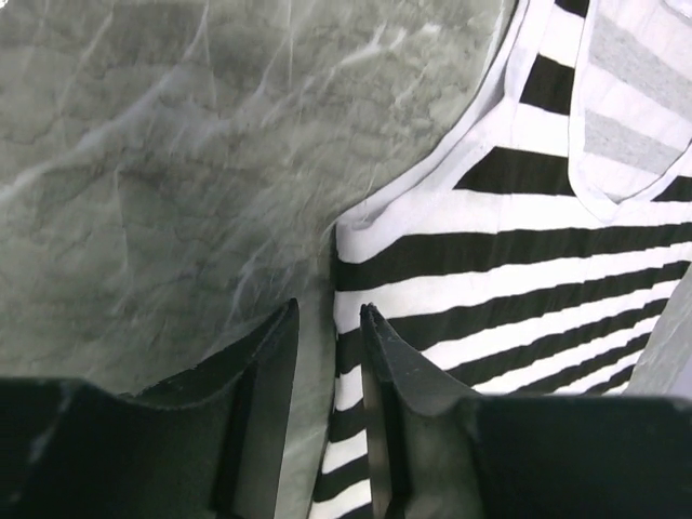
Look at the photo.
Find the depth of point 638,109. approx. 24.3 cm
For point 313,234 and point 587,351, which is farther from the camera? point 587,351
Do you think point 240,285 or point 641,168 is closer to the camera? point 240,285
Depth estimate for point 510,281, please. approx. 22.6 cm
